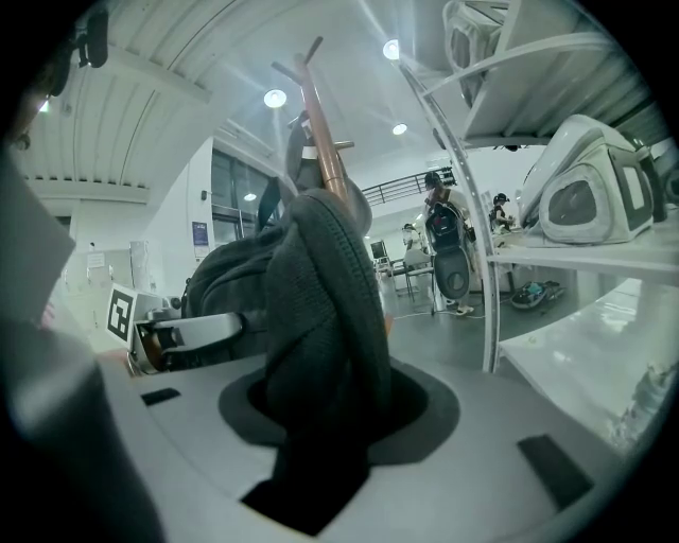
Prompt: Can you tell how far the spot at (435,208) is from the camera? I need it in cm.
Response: 128

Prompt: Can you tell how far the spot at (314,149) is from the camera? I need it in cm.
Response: 25

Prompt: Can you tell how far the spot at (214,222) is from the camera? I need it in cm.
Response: 300

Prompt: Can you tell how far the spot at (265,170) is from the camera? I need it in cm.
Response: 451

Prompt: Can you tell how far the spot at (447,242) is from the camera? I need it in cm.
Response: 127

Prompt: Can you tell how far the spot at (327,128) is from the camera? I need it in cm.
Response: 24

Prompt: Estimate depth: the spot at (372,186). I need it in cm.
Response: 573

